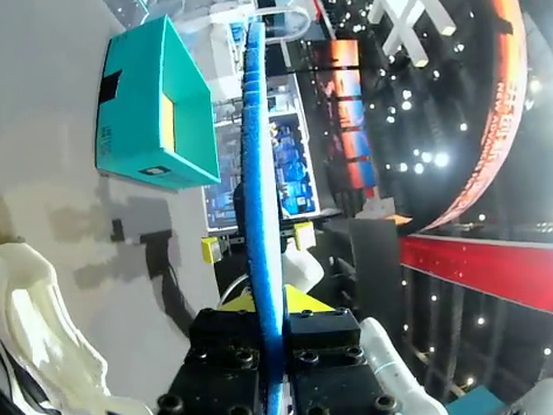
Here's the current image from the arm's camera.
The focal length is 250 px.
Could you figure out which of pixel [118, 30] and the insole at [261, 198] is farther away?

pixel [118, 30]

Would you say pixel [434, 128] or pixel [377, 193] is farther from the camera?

pixel [377, 193]

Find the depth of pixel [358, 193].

6.32 m

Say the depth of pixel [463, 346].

3.58 m

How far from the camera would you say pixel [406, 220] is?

5.32 m

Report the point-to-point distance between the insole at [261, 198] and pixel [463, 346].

6.17 m

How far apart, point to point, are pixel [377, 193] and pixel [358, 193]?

0.57 m

